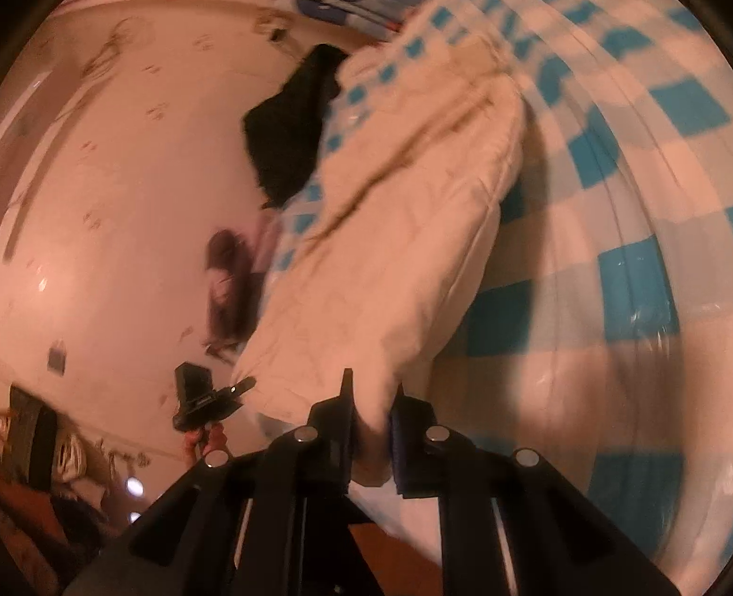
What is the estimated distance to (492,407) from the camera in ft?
0.562

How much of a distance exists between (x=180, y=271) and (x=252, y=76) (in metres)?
0.943

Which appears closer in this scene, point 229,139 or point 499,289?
point 499,289

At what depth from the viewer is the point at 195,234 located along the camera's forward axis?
2.853ft

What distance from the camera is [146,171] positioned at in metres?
0.788

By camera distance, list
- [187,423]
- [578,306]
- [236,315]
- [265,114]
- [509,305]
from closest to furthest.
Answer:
[578,306] → [509,305] → [187,423] → [236,315] → [265,114]

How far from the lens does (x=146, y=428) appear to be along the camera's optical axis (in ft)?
2.315

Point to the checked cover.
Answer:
[628, 238]

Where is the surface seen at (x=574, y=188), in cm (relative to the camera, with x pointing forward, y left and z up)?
(15.9, -14.9, 8.0)

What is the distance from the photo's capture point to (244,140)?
964mm

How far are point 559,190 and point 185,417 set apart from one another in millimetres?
589

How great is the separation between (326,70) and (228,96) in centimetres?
52.3

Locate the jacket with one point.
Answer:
(397, 238)

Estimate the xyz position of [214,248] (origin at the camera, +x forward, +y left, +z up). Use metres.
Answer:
(0.707, 0.413, 0.136)

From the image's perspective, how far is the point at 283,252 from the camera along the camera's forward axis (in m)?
0.713

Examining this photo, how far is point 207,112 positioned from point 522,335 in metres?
1.333

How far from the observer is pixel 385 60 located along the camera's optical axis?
59.3cm

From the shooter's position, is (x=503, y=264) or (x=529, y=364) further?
(x=503, y=264)

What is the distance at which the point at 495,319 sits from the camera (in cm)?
19.5
